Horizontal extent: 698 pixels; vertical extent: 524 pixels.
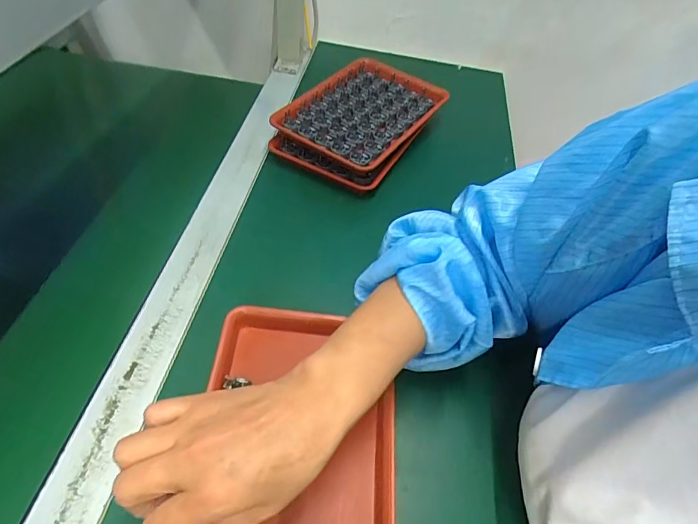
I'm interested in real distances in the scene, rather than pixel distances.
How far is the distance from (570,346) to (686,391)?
0.251ft

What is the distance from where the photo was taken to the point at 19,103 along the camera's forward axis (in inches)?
36.58

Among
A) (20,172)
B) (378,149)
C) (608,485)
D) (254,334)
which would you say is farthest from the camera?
(20,172)

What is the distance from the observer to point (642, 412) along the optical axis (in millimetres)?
234

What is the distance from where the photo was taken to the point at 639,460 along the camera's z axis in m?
0.23

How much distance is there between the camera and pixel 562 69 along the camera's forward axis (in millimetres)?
927

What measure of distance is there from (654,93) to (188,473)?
0.99 metres

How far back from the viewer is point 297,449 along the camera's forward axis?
266 millimetres

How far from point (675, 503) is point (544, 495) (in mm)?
77

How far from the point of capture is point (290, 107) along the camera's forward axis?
0.59 m

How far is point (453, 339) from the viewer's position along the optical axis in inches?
13.85

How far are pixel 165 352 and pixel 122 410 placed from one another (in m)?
0.06

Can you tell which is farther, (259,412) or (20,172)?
(20,172)

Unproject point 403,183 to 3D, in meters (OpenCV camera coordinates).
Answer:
(0.089, -0.128, 0.730)

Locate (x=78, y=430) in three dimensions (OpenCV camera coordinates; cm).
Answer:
(-21.6, 13.5, 35.6)

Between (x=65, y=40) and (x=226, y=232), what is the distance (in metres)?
0.61

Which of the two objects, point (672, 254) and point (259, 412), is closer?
point (672, 254)

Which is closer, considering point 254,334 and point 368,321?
point 368,321

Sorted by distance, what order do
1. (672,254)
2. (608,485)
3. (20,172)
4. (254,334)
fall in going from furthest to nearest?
(20,172) → (254,334) → (608,485) → (672,254)

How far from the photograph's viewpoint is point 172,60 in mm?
935

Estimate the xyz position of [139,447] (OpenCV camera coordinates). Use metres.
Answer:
(-0.126, 0.112, 0.268)

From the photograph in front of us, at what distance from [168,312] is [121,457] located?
18.5 cm

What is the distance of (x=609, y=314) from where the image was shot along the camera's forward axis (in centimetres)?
26.9
